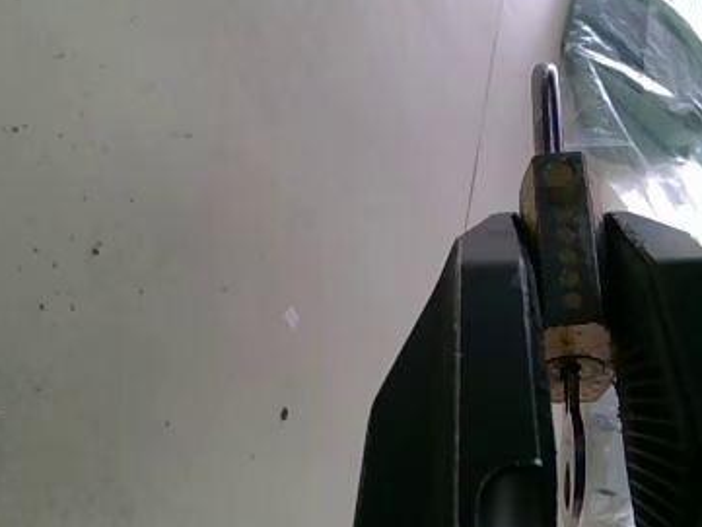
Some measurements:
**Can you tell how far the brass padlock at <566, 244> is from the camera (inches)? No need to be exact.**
about 3 in

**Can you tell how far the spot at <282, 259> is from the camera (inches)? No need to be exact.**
about 9 in

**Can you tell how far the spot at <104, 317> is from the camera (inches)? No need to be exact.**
about 7 in

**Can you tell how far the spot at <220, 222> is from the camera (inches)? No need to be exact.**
about 8 in

